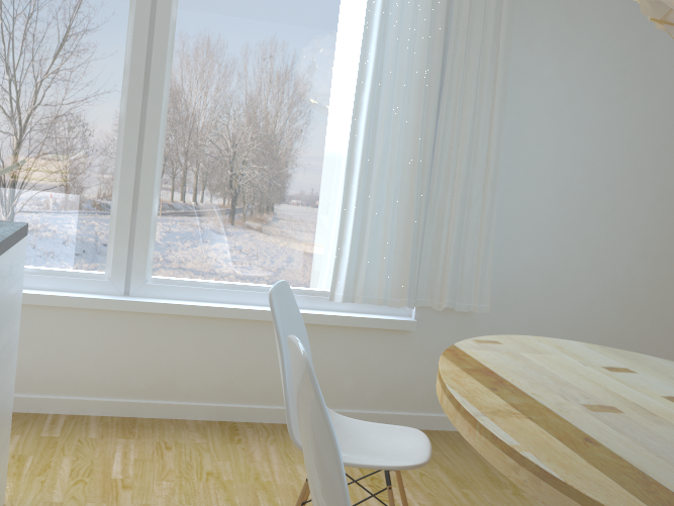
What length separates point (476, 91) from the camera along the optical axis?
4.20 metres

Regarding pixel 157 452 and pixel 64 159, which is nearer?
pixel 157 452

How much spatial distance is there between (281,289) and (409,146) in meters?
1.73

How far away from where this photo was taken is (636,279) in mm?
4567

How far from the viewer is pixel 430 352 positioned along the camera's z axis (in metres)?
4.39

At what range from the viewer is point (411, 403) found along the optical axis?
4.40m

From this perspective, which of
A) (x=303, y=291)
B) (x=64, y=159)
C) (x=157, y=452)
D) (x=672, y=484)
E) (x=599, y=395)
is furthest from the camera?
(x=303, y=291)

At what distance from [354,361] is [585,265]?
1273 mm

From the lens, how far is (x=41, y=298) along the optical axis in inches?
155

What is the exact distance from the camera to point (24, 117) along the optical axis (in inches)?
156

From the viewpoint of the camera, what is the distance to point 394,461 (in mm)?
2479

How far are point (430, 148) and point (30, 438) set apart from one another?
7.05 feet

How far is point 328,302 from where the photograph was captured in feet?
14.2

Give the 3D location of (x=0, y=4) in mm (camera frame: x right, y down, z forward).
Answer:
(-1464, -1083, 3888)

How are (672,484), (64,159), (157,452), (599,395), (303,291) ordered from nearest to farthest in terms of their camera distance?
(672,484), (599,395), (157,452), (64,159), (303,291)

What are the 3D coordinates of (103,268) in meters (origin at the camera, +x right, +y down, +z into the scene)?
(-1.07, 0.07, 4.11)

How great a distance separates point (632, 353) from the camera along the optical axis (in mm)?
3020

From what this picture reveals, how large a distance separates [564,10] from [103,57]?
7.21 ft

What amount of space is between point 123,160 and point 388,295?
4.46ft

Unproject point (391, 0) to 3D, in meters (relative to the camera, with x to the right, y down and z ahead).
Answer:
(0.25, -1.17, 4.11)

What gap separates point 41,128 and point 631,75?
284 cm

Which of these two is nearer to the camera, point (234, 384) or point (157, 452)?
point (157, 452)

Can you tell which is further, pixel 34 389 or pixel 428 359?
pixel 428 359
